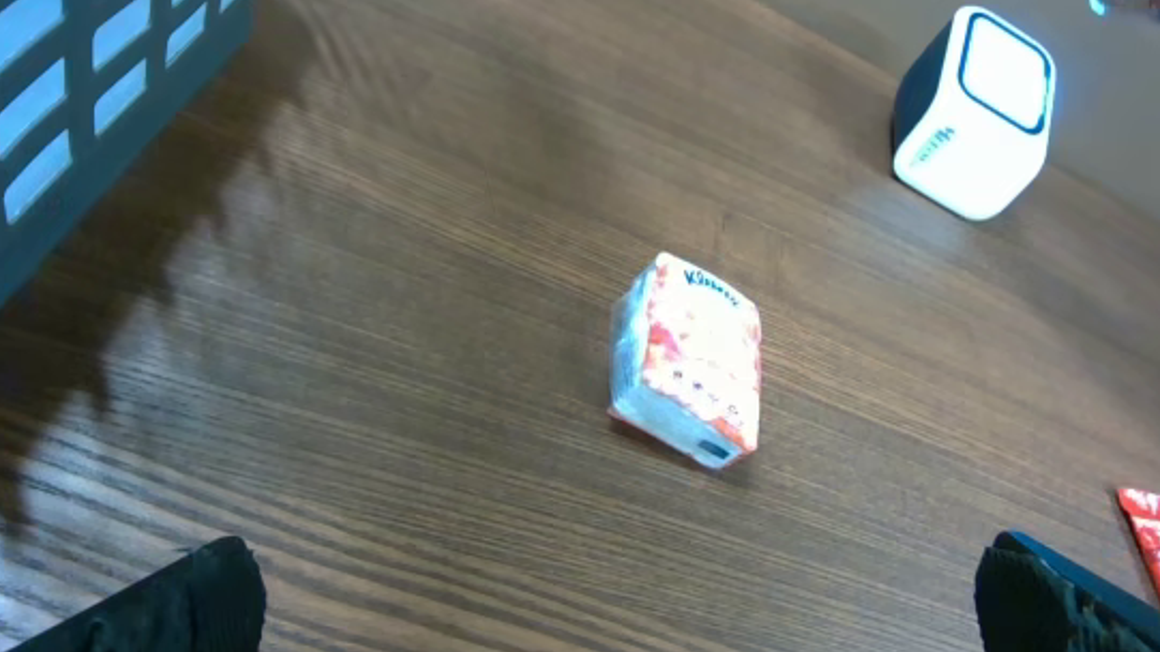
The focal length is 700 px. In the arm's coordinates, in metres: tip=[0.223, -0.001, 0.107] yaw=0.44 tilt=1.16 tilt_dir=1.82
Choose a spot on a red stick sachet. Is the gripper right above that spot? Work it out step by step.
Red stick sachet: pixel (1148, 507)
Where the gripper would land: below the picture
Offset right in the picture ≈ 0.358 m
Offset up in the picture ≈ 0.122 m
Picture right, in the arm's axes = (cos(yaw), sin(yaw)) = (cos(0.44), sin(0.44)) = (0.905, 0.426)
Picture up, in the arm's axes = (-sin(yaw), cos(yaw)) = (-0.426, 0.905)
Move = offset right × picture right + offset up × picture up = 0.358 × (0.905, 0.426) + 0.122 × (-0.426, 0.905) = (0.272, 0.263) m
New position = tip + move = (0.223, -0.001) + (0.272, 0.263) = (0.495, 0.262) m
Distance to move = √(0.272² + 0.263²) = 0.378 m
Lined up (within 0.02 m)? 0.378 ≥ 0.02, so no
